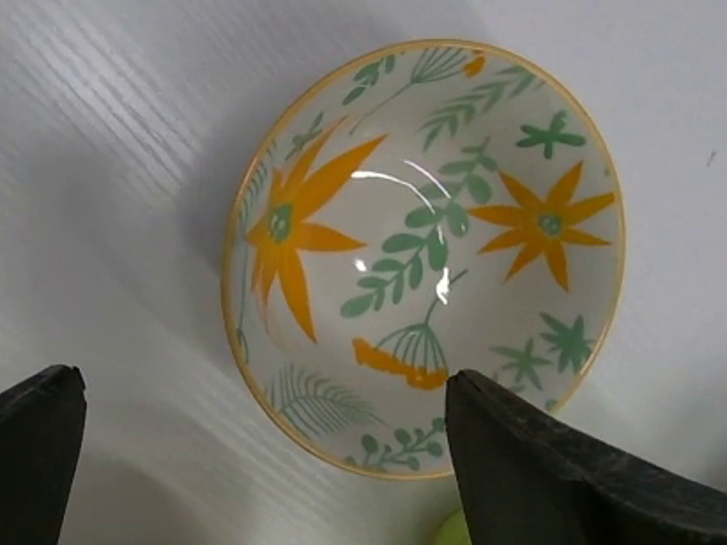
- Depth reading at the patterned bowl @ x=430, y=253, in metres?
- Around 0.244m.
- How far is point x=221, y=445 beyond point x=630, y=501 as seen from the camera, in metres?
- 0.150m.
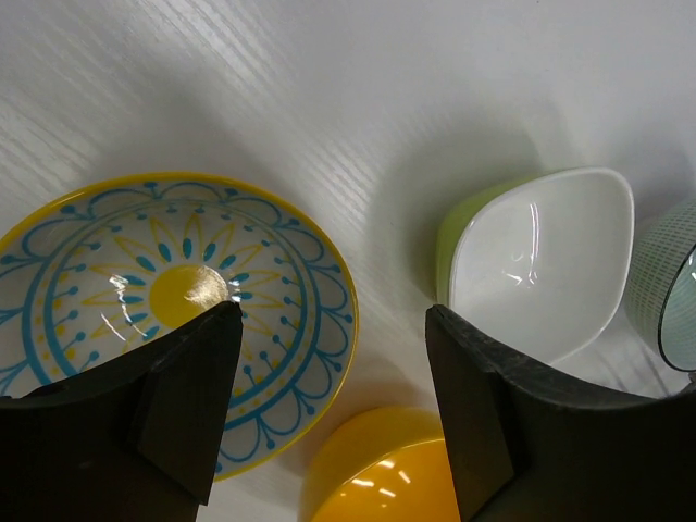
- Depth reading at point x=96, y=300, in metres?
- Around 0.165m.
